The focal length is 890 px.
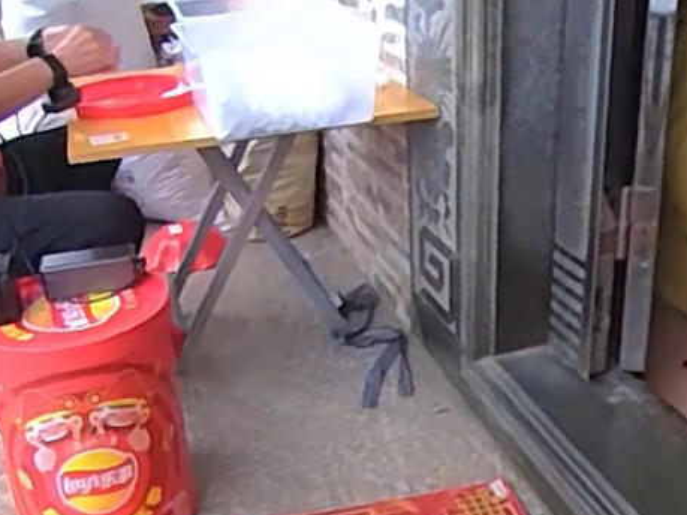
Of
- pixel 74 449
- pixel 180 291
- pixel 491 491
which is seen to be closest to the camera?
pixel 74 449

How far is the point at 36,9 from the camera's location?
2.091 metres

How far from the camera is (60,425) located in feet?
3.663

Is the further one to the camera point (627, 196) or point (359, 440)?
point (359, 440)

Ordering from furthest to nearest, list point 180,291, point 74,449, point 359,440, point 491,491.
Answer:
point 180,291 > point 359,440 > point 491,491 > point 74,449

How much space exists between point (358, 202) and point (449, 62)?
0.693m

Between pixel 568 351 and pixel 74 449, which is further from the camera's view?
pixel 568 351

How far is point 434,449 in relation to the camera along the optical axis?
142.8cm

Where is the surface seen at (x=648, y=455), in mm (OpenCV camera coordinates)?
(451, 293, 1325)

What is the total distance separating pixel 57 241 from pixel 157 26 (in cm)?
109.8

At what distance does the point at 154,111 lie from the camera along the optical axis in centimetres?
153.6

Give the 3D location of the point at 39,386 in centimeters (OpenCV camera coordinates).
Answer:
(-37.6, 16.0, 109.7)

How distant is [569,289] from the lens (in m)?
1.430

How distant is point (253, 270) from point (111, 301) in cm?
96.6

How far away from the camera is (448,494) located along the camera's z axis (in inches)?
52.06

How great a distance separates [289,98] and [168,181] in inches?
37.18

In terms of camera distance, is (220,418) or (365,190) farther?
(365,190)

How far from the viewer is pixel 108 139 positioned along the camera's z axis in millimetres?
1399

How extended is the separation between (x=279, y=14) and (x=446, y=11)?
0.478 metres

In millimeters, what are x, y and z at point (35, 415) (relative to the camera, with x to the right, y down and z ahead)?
(-388, 198, 1116)

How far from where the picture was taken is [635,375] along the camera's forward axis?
1434 millimetres

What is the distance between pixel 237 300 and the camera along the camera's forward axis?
6.105 feet

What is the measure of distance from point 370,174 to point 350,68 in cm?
50.3
